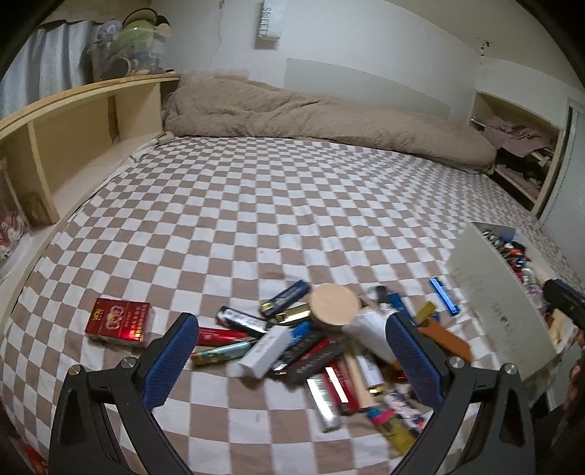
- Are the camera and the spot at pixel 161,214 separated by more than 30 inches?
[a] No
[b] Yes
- a
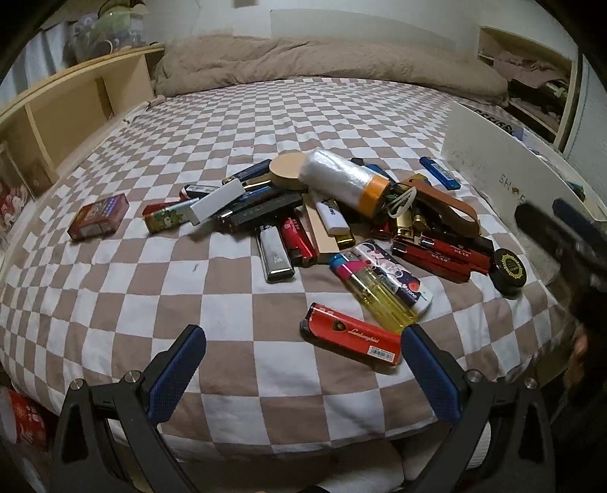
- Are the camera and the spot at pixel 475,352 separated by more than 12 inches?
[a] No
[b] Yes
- a
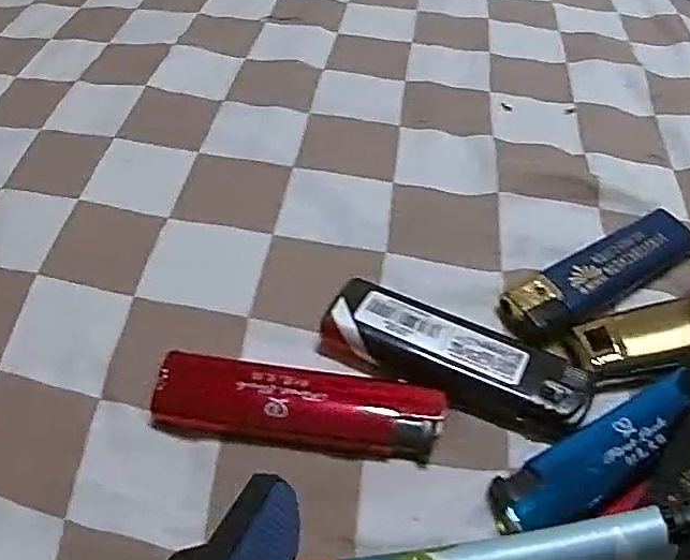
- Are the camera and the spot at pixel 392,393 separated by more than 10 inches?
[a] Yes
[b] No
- b
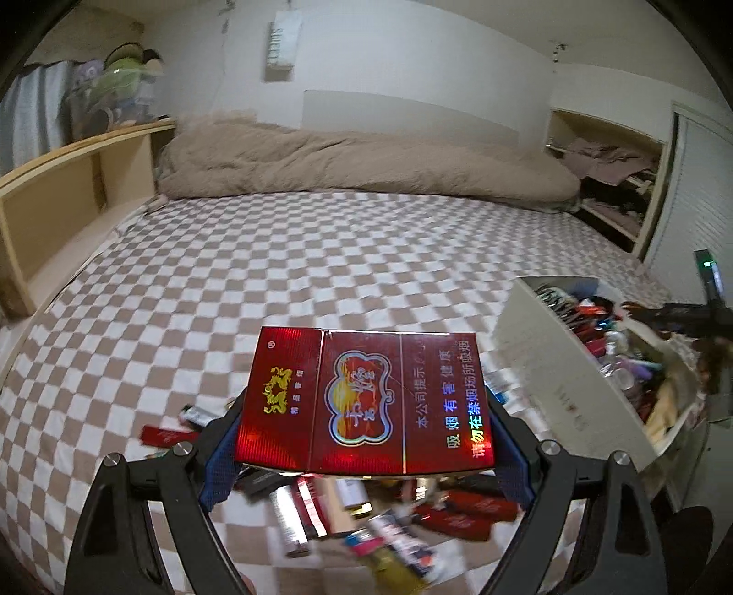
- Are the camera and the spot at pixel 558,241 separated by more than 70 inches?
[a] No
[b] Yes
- a
